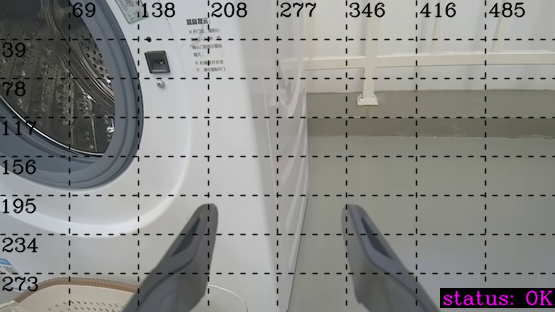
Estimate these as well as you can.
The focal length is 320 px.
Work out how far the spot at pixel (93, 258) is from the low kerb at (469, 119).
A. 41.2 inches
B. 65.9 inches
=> A.
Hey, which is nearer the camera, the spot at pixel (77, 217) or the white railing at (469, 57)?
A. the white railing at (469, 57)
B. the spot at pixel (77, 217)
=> B.
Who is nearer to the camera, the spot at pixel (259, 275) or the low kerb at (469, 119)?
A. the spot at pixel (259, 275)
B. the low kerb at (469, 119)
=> A.
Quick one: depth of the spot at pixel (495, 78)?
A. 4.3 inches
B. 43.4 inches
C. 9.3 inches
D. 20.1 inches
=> B.
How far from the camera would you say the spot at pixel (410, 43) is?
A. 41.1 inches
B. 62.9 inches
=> A.
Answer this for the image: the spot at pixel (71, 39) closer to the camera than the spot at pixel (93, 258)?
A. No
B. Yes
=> A.
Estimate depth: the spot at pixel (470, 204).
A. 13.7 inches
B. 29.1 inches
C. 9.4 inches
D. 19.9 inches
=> B.
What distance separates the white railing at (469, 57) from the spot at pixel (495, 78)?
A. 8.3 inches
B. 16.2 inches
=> A.
